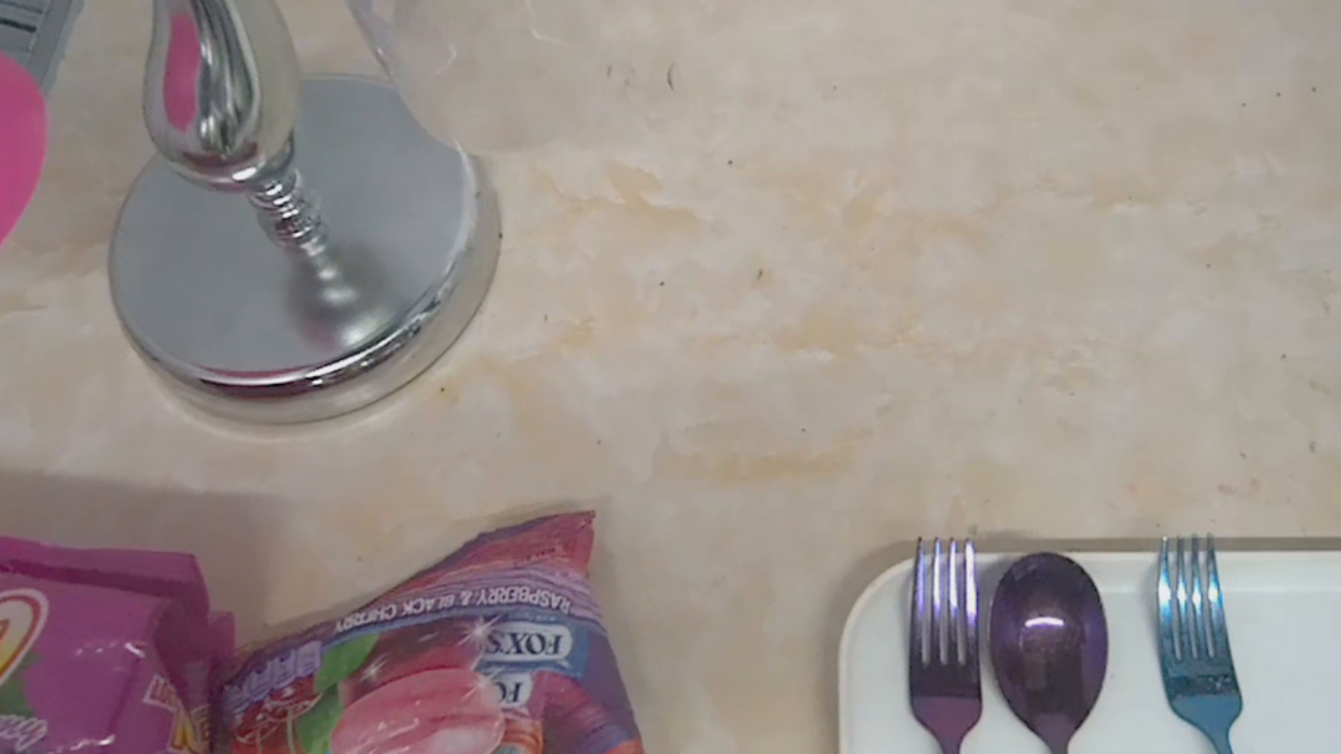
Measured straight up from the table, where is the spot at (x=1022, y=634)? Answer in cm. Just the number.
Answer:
2.0
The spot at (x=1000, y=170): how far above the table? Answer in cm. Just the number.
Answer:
0.0
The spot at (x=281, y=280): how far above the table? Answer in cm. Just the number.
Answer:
2.0
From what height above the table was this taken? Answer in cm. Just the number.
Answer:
33.2
